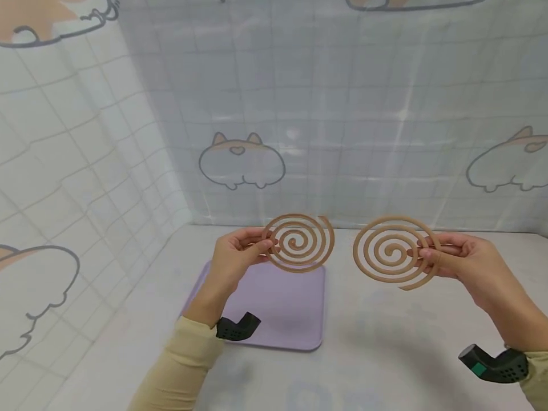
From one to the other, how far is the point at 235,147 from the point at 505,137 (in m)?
0.550

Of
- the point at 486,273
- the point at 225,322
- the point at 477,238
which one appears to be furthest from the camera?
the point at 225,322

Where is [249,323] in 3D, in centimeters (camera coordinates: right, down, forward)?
(-3.5, 18.7, 38.2)

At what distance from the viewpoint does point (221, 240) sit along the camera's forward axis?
39.4cm

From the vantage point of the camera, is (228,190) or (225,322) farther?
(228,190)

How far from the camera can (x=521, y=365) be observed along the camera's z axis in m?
0.259

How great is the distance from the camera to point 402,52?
1.397 feet

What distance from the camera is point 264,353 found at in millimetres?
479

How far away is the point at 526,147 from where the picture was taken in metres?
0.497

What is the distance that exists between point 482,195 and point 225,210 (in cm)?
65.0

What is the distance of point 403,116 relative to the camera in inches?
19.56

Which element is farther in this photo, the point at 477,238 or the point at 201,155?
the point at 201,155

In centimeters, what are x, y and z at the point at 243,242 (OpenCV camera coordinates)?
(-4.7, 6.4, 41.4)

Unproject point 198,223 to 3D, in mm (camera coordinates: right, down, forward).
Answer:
(-230, 60, 829)

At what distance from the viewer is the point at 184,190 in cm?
74.0

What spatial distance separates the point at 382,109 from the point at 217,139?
13.82 inches

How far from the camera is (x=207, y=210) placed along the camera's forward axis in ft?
2.550

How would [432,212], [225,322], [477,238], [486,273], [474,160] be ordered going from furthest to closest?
[432,212], [474,160], [225,322], [477,238], [486,273]

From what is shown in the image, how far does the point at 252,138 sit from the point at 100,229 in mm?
356

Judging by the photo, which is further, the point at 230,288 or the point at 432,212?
the point at 432,212

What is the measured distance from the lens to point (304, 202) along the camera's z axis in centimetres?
69.1

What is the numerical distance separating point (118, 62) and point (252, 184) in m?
0.369

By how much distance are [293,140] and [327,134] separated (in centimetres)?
7.3
